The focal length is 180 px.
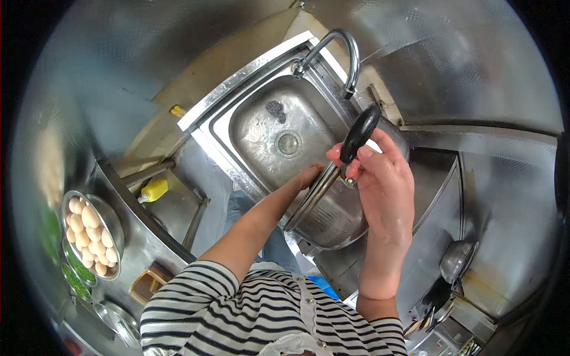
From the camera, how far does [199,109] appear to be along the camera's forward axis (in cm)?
37.2

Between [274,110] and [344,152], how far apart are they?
1.610 feet

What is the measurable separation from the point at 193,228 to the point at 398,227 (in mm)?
780

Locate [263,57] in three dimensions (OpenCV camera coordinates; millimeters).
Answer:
(-68, -308, 387)

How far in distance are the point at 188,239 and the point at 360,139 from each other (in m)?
0.717

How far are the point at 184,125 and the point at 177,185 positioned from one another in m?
0.701

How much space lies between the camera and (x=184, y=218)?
3.196 ft

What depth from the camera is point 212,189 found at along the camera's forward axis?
1.130 meters

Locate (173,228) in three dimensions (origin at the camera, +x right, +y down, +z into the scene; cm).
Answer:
(-73.5, 31.6, 94.6)

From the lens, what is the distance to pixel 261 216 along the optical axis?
13.75 inches

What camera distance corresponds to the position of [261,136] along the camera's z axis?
0.661 meters

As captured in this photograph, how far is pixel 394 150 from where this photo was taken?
0.578ft

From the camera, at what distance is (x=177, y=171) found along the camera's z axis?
1.048 m

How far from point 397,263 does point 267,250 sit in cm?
61.4

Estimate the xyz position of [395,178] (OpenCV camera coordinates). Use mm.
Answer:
(94, 0, 143)

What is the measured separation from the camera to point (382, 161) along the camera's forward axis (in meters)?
0.147

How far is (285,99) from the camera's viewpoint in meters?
0.646
